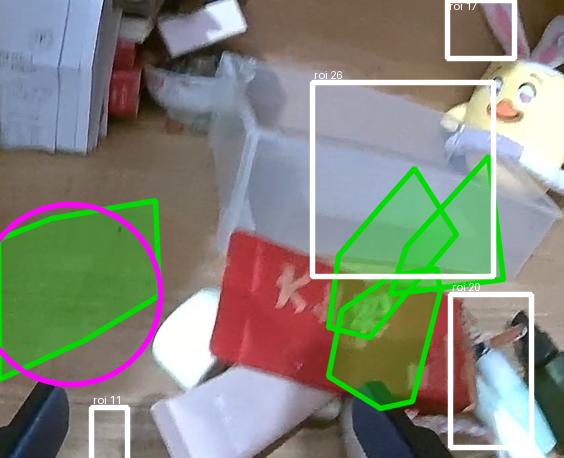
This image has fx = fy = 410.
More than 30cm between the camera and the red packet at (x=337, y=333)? No
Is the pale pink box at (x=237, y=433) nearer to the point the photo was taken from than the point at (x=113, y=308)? Yes
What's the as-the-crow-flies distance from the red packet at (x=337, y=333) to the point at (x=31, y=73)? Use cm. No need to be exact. A string stretched from the red packet at (x=337, y=333) to the point at (x=31, y=73) would measure 26cm.
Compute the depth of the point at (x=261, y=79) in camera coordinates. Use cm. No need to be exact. The depth of the point at (x=261, y=79) is 33cm.
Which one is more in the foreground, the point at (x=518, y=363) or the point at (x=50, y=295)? Looking at the point at (x=518, y=363) and the point at (x=50, y=295), the camera sits closer to the point at (x=50, y=295).
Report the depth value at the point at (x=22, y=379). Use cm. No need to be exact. The distance from the camera to the point at (x=22, y=379) is 14cm.
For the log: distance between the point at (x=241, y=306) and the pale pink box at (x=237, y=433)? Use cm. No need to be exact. The point at (x=241, y=306) and the pale pink box at (x=237, y=433) sit about 5cm from each other.
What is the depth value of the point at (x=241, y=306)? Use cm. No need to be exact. Measured from the camera, the point at (x=241, y=306) is 15cm away.
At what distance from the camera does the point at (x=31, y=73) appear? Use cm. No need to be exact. As far as I can tell, the point at (x=31, y=73) is 24cm from the camera.
